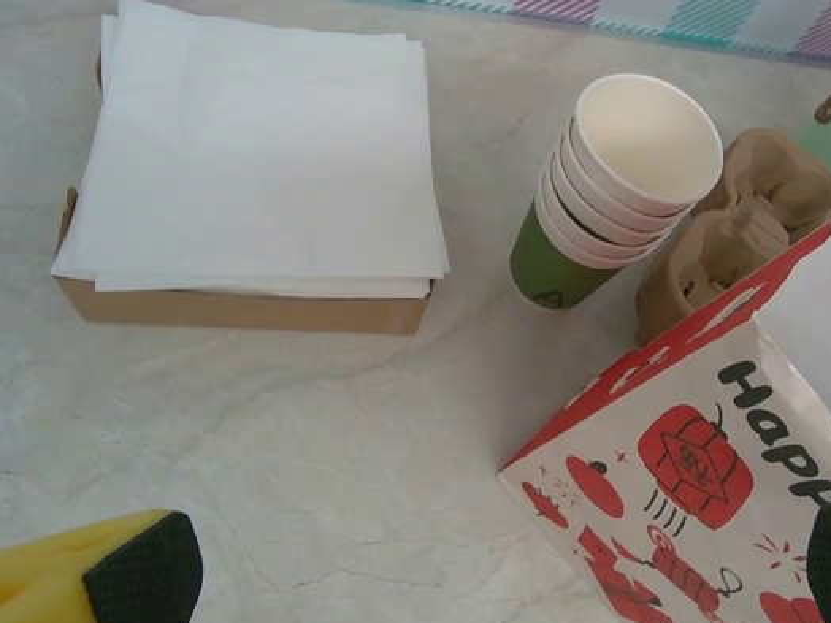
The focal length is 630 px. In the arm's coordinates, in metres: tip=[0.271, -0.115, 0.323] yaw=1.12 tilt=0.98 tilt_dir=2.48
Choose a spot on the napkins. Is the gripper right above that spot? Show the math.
Napkins: pixel (256, 146)
Where the gripper would land: (338, 614)
Offset right in the picture ≈ -0.087 m
Offset up in the picture ≈ 0.261 m
Picture right, in the arm's axes = (cos(yaw), sin(yaw)) = (cos(1.12), sin(1.12)) = (0.436, 0.900)
Picture up, in the arm's axes = (-sin(yaw), cos(yaw)) = (-0.900, 0.436)
Move = offset right × picture right + offset up × picture up = -0.087 × (0.436, 0.900) + 0.261 × (-0.900, 0.436) = (-0.273, 0.035) m
Target = tip + move = (0.271, -0.115) + (-0.273, 0.035) = (-0.002, -0.080) m
Distance to move = √((-0.273)² + 0.035²) = 0.275 m
Lined up (within 0.02 m)? 0.275 ≥ 0.02, so no
